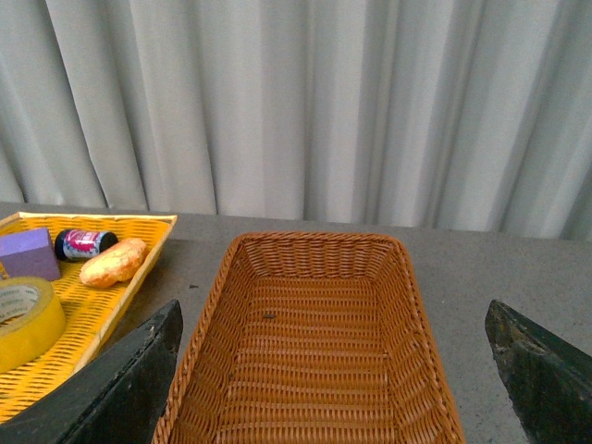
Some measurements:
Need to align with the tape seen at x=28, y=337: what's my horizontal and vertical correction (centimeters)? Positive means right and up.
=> [-30.9, -24.2]
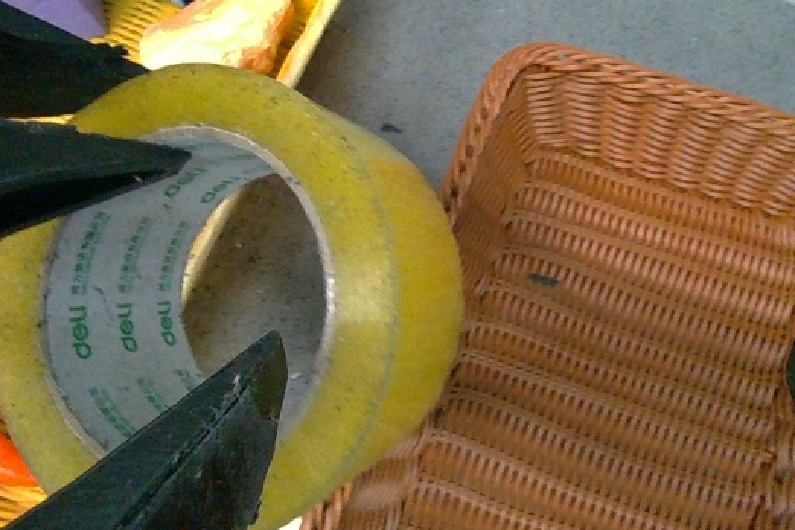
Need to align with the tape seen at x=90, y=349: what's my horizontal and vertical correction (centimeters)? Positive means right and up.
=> [-10.7, -3.9]
